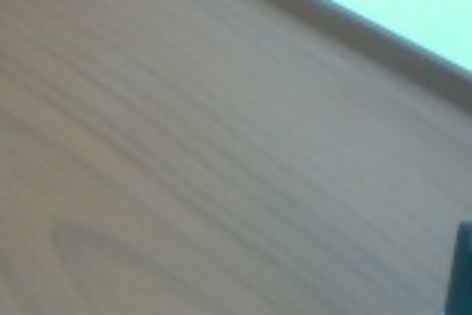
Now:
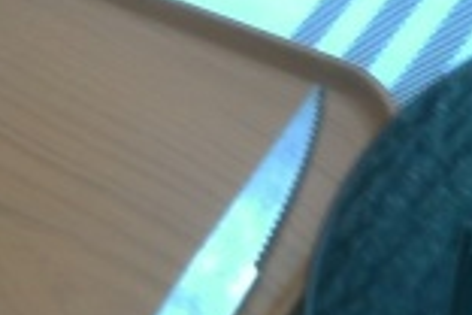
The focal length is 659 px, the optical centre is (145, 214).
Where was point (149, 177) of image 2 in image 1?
[330, 253]
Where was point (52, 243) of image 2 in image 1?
out of view
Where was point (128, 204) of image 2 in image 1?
[302, 284]
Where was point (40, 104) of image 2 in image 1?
[193, 133]
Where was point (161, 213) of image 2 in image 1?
[345, 304]
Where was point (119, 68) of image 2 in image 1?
[293, 100]
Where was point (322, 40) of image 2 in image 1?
out of view
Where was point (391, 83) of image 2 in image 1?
out of view
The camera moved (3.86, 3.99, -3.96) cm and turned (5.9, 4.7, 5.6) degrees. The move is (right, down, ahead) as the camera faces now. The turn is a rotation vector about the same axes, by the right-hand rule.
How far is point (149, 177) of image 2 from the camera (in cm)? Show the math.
In image 1: (330, 253)
Lens distortion: small
Corrected for the turn = (330, 253) rotated by (-5.9, -4.7, -5.6) degrees = (281, 305)
Shift in x = 281 - 149 = 132 px
Pixels from centre = 281 - 145 = 136 px
Depth = (focal length * move right - pixels from centre * move ahead) / shift = (659 * 3.86 - 136 * (-3.96)) / 132 = (2543.74 - (-538.56)) / 132 = 3082.3 / 132 = 23.4 cm
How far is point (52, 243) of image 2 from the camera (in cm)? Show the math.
In image 1: out of view, so can't triangulate
Depth by eye ~ 23.3 cm
